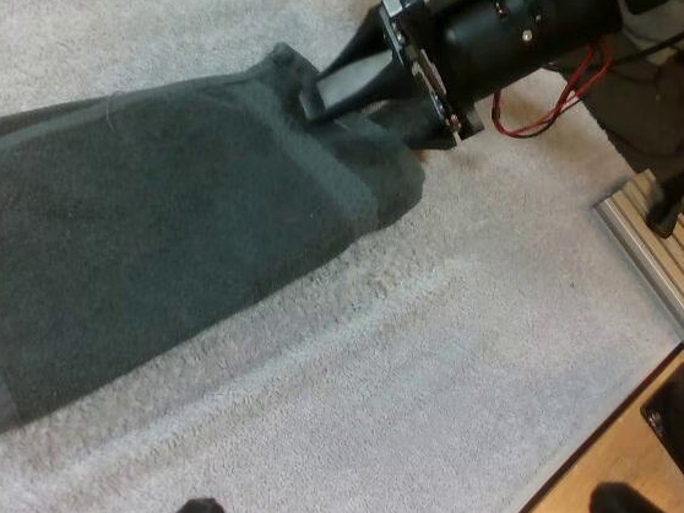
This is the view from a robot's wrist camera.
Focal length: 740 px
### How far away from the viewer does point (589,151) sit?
From the lens, point (589,151) is about 62.2 cm away.

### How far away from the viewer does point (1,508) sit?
From the lens, point (1,508) is about 31.0 cm away.

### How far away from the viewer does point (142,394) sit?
From the lens, point (142,394) is about 35.6 cm away.

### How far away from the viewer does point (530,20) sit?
From the lens, point (530,20) is about 38.5 cm away.

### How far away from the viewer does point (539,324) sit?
From the lens, point (539,324) is about 50.4 cm away.

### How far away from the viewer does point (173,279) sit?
From the lens, point (173,279) is about 38.7 cm away.

